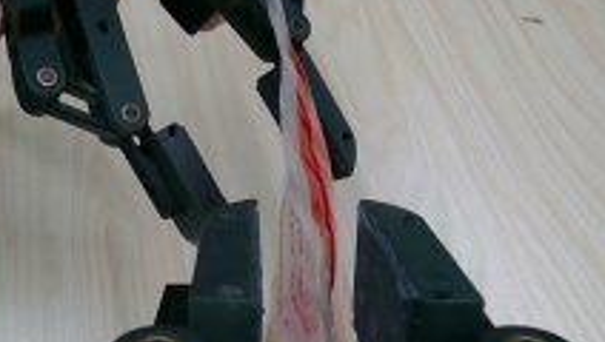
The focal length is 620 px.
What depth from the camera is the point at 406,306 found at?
0.259 ft

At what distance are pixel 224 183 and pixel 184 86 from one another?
0.08m

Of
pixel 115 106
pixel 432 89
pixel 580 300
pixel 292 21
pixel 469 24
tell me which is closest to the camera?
pixel 115 106

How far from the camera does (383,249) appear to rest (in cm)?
9.1

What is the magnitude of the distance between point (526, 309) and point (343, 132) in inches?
7.11

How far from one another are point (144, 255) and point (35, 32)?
0.19 metres

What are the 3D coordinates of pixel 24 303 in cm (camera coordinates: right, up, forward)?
(-14.1, -6.7, 30.0)

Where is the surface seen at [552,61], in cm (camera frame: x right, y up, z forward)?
(16.3, 7.1, 42.6)

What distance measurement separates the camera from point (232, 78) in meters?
0.40

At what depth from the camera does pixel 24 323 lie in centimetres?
29.4

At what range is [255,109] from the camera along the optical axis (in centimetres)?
38.6

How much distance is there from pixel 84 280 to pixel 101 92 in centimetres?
18.4

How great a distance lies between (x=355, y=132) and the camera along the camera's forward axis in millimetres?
380

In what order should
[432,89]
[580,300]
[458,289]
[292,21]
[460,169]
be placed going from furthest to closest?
[432,89] → [460,169] → [580,300] → [292,21] → [458,289]

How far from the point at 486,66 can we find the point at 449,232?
132 mm

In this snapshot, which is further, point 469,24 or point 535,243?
point 469,24

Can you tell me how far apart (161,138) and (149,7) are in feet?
0.99

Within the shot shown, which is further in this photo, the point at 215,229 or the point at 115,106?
the point at 115,106

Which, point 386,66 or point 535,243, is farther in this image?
point 386,66

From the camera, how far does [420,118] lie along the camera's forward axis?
0.39 metres

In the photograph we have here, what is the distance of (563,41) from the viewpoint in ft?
1.44

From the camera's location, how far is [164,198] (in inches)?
6.61

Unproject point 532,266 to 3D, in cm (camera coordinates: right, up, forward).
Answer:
(12.1, -5.1, 33.4)
